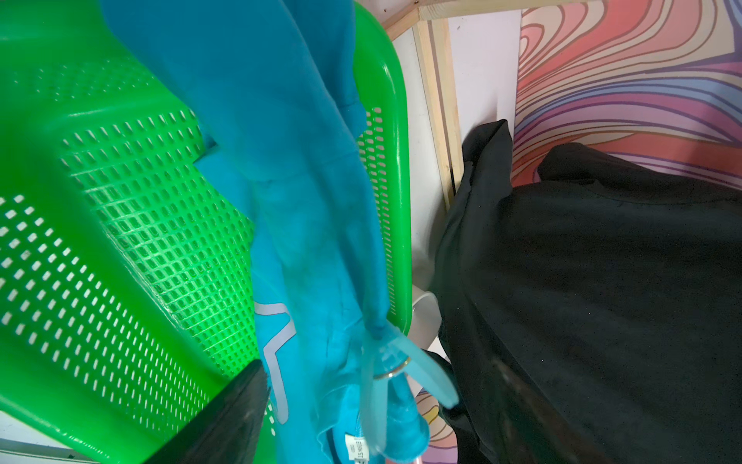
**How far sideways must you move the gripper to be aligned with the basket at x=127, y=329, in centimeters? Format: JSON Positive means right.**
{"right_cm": -18.6}

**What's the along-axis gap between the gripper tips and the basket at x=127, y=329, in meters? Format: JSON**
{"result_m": 0.081}

